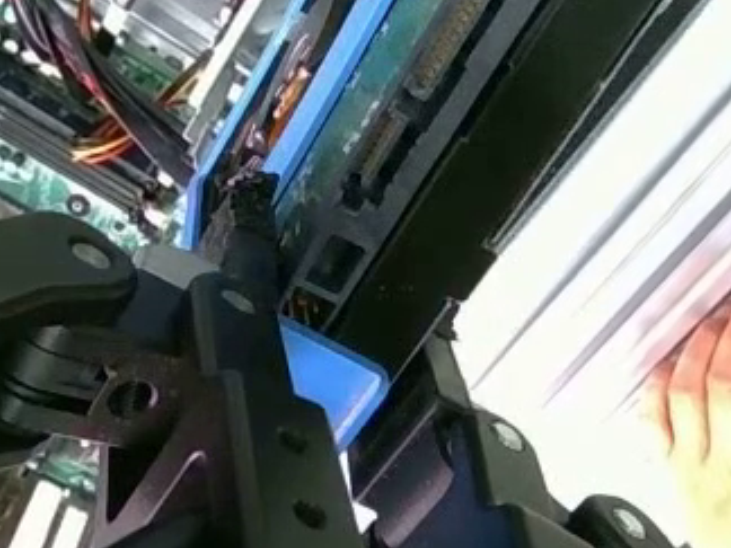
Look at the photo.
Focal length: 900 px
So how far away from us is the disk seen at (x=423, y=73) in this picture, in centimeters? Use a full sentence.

The distance from the camera to the disk seen at (x=423, y=73) is 12.7 cm.

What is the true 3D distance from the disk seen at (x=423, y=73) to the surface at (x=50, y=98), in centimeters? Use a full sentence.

The segment joining the disk seen at (x=423, y=73) and the surface at (x=50, y=98) has a length of 32.1 cm.

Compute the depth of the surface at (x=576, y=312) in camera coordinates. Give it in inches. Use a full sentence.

Seen from the camera, the surface at (x=576, y=312) lies at a depth of 19.4 in.

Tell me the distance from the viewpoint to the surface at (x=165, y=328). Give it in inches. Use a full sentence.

The camera sees the surface at (x=165, y=328) at a depth of 4.4 in.

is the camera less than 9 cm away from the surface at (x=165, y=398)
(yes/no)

No.

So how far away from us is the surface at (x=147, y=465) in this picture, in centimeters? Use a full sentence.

The z-distance from the camera to the surface at (x=147, y=465) is 11.0 cm.

